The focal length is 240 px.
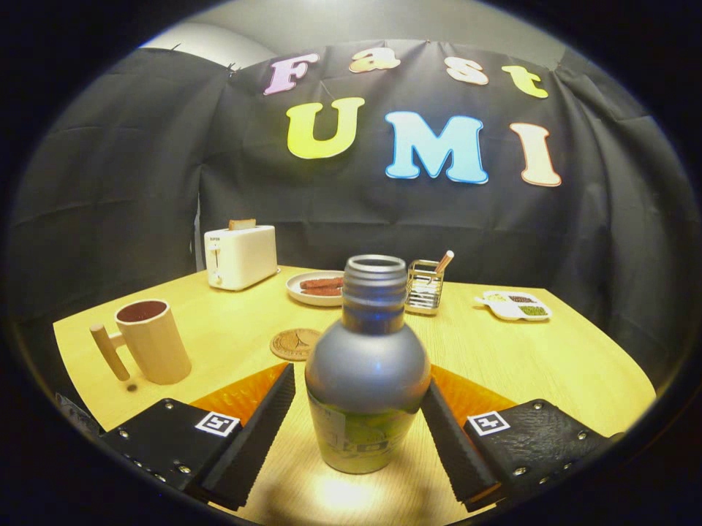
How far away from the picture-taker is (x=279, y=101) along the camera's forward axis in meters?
0.769

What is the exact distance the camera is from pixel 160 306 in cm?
22.7

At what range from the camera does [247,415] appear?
80 millimetres

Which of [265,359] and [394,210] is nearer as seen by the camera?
[265,359]

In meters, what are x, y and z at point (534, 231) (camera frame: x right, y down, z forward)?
(0.563, -0.120, 0.575)

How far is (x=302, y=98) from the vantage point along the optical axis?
0.738 metres

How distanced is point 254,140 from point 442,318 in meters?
1.012

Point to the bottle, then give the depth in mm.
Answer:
(366,365), 85 mm

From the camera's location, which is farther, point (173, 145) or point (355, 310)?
point (173, 145)

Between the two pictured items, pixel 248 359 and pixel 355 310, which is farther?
pixel 248 359

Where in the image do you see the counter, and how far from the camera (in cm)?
(539, 365), 21.9 cm

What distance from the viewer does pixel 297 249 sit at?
2.800ft

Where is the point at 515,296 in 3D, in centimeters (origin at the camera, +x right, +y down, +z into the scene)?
(37.4, 8.4, 44.5)

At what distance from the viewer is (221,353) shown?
0.281 metres

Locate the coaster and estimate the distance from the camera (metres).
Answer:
(294,343), 0.316 metres

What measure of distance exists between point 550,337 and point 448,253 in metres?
0.252

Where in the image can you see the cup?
(151, 340)

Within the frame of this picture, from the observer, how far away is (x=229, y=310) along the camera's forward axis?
43.1 cm

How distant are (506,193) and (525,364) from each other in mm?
584

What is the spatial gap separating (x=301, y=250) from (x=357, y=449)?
0.796 metres

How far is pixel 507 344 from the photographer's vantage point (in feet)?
0.935
